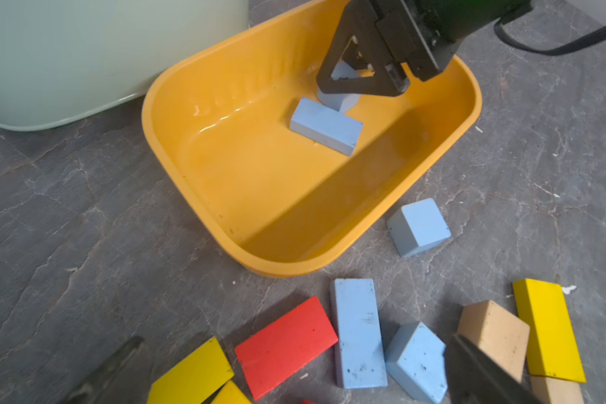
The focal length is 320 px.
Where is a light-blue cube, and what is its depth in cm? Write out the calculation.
Location: (416, 226)
Opposite edges: (392, 239), (441, 214)
Size in the image = √((441 − 392)² + (239 − 214)²) = 55 px
True size ≈ 4.0 cm
Distance from the camera = focal length × true size ÷ size in the image = 320 × 4.0 ÷ 55 = 23.3 cm
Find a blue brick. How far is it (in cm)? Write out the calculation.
Location: (360, 347)
Opposite edges: (338, 334), (380, 331)
Size in the image = √((380 − 338)² + (334 − 331)²) = 42 px
True size ≈ 2.8 cm
Distance from the camera = focal length × true size ÷ size in the image = 320 × 2.8 ÷ 42 = 21.3 cm
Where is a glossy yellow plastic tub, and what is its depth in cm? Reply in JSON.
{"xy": [284, 198], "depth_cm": 25.3}
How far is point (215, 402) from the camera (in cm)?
17.7
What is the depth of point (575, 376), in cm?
21.3
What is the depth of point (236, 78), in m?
0.265
